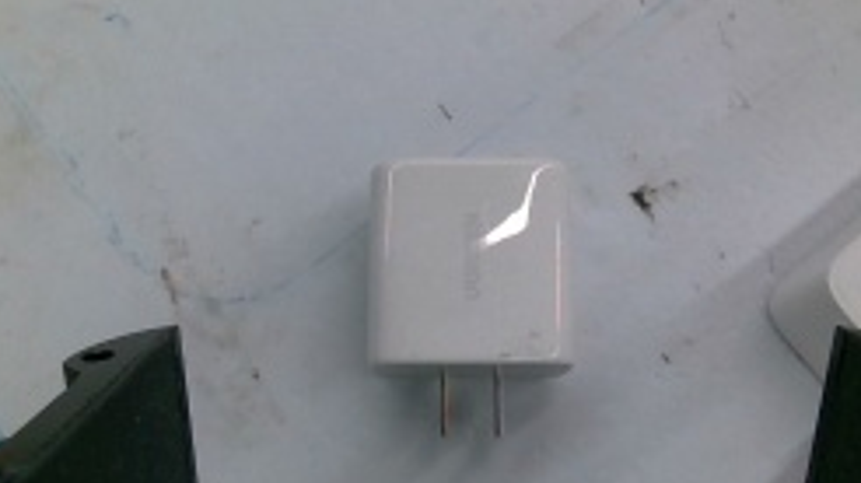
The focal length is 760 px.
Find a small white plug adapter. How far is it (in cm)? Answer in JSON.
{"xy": [470, 267], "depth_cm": 17.3}
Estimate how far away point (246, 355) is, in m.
0.197
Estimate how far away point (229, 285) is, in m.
0.201
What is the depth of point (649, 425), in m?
0.194
